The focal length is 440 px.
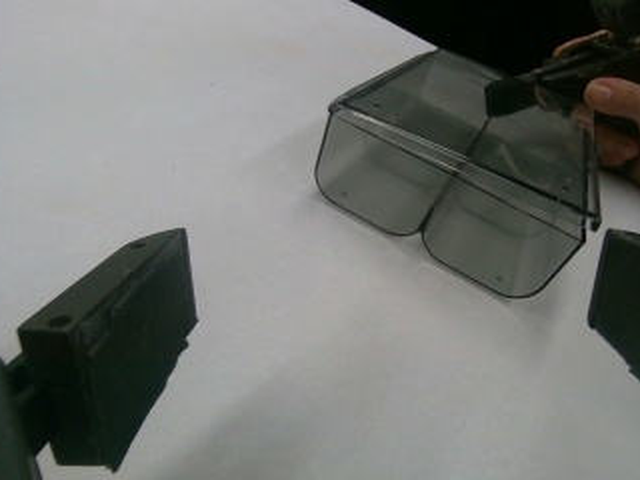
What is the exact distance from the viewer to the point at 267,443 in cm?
12.4

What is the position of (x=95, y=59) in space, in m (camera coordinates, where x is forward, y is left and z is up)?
(0.276, 0.139, 0.112)

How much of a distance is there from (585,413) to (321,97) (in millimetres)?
260

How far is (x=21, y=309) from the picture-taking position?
0.14 meters

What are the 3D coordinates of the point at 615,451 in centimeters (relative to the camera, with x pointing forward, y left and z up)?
(15.2, -10.8, -7.7)

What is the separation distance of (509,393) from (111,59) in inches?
11.55

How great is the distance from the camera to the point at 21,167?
186mm

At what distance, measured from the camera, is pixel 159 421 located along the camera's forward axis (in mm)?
123

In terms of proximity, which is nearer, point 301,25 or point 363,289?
point 363,289

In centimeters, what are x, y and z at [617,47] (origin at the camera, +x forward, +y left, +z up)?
(30.5, -21.9, 14.2)

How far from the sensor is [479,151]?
0.686 feet

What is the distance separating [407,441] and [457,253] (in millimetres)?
100

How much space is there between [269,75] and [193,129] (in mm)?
113

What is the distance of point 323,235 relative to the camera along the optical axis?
0.663 ft

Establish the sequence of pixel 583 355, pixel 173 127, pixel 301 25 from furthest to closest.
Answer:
pixel 301 25, pixel 173 127, pixel 583 355

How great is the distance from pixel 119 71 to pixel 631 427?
321mm

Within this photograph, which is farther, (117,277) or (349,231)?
(349,231)

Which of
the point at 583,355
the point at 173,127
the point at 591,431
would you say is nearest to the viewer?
the point at 591,431

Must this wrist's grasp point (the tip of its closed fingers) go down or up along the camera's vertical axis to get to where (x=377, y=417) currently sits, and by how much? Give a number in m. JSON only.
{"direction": "down", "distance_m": 0.055}

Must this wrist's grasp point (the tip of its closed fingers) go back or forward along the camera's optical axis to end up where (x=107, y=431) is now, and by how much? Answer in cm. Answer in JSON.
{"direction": "back", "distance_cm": 4.5}

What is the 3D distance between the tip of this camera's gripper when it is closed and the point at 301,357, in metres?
0.06

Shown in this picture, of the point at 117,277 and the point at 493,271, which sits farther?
the point at 493,271

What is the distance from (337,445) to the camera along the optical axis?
0.13 meters

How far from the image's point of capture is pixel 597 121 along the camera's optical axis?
333 millimetres

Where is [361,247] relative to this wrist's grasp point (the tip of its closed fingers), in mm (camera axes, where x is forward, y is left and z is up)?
(91, -3, -1)

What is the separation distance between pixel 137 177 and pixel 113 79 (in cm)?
9.9

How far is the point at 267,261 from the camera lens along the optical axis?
180mm
